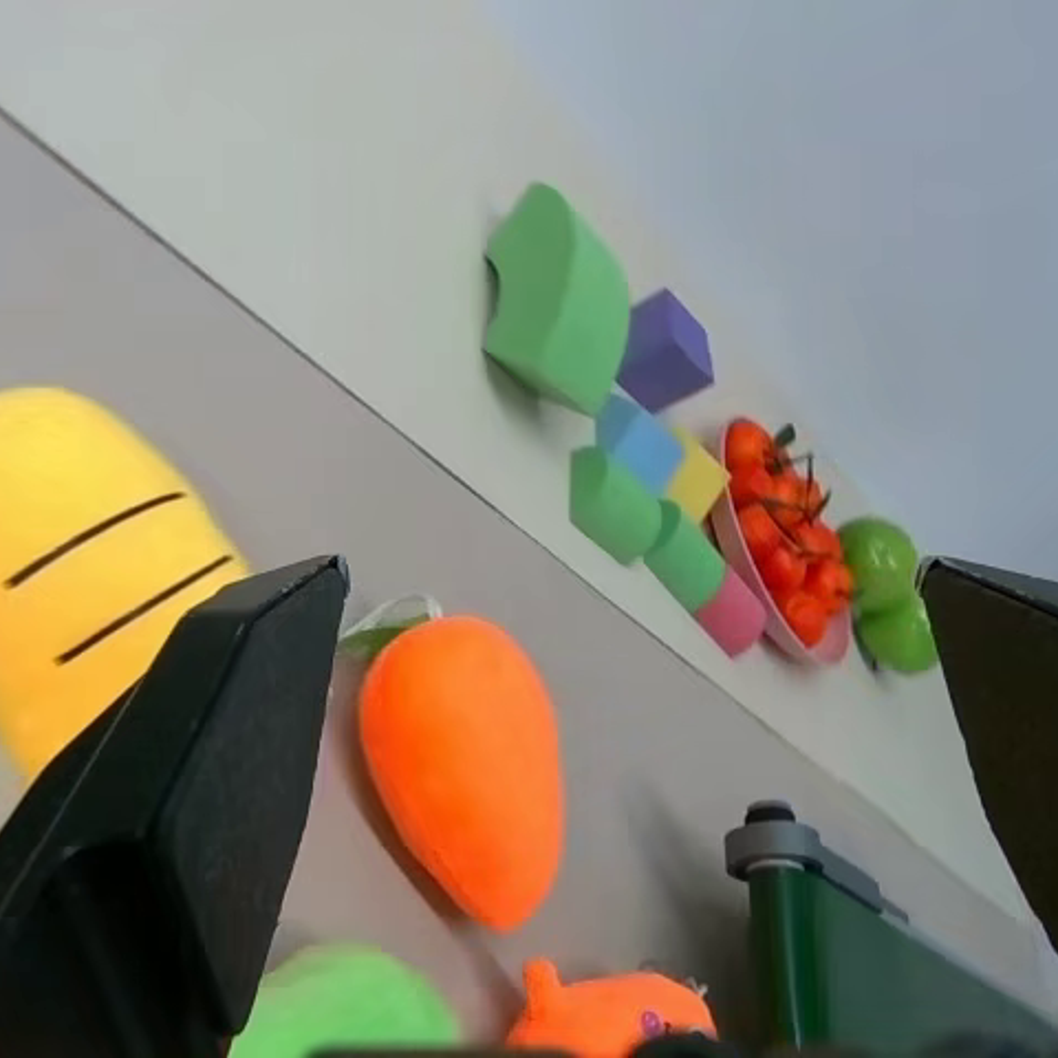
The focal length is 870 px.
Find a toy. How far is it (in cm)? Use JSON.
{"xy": [461, 750], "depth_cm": 25.9}
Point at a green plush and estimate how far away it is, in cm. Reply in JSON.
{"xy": [340, 992], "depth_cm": 18.7}
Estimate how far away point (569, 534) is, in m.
0.43
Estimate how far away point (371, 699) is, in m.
0.26
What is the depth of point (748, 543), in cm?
55.2
